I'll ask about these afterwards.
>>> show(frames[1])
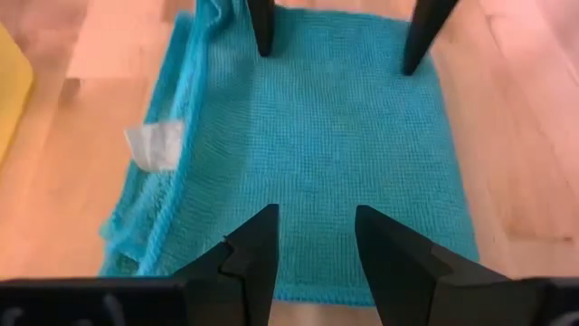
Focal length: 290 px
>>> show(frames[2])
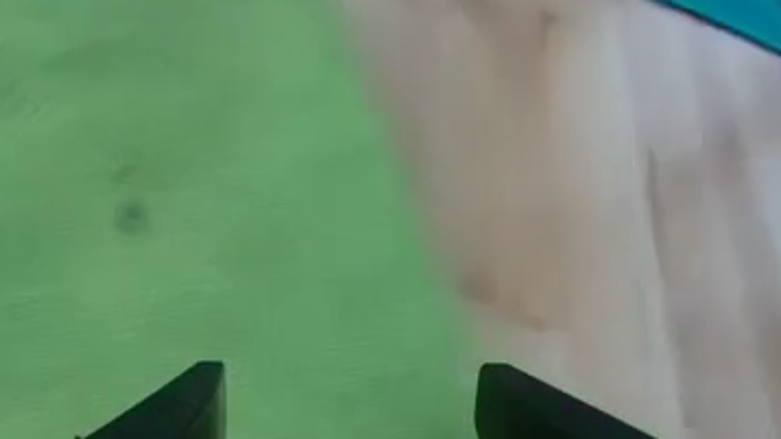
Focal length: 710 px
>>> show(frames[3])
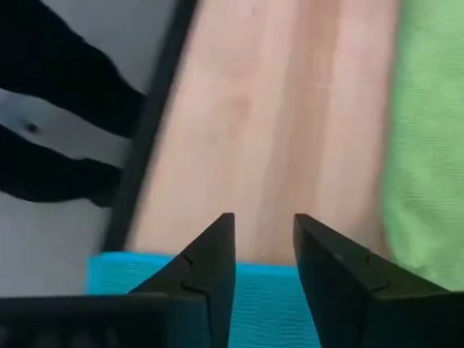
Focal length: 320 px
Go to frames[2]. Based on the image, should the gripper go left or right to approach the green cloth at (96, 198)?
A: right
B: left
B
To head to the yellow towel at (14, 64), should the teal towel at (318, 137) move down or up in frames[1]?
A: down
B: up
B
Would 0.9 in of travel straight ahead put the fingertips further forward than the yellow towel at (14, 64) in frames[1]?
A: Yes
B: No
B
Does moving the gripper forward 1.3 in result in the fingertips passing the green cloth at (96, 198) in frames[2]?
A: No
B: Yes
A
